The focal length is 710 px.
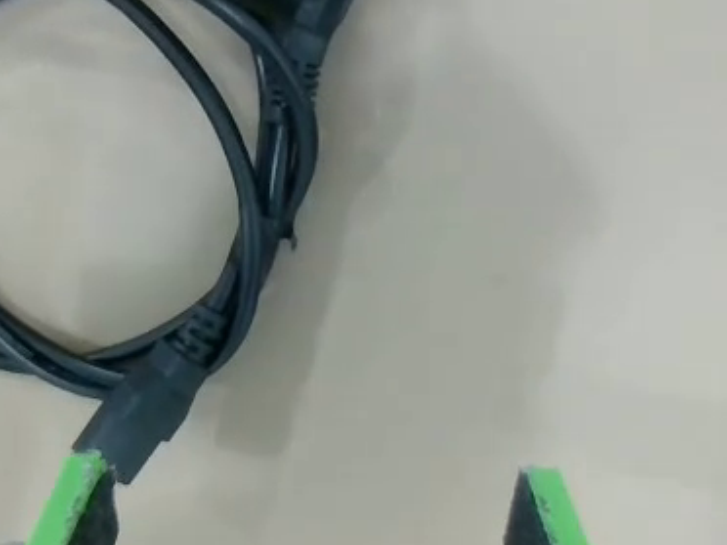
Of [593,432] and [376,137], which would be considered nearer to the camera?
[376,137]

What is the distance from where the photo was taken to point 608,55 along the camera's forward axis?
209 mm

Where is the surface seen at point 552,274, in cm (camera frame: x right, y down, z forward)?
(6.1, 0.0, 22.3)

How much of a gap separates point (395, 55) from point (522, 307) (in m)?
0.089

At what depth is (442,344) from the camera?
8.98 inches

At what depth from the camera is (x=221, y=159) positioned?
0.216 meters

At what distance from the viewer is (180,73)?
195 mm

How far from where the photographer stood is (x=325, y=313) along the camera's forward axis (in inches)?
8.90

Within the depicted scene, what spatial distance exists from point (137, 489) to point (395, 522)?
9.4 cm

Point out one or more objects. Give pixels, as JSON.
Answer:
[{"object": "cable", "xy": [73, 153]}]

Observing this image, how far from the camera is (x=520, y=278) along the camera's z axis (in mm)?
224

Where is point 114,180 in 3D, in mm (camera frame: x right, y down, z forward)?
(-79, -30, 217)

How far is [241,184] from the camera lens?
0.200 meters

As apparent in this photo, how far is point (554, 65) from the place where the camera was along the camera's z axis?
210mm

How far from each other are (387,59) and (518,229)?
66 millimetres

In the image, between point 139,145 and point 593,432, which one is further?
point 593,432

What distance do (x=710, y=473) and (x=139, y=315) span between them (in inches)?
8.43
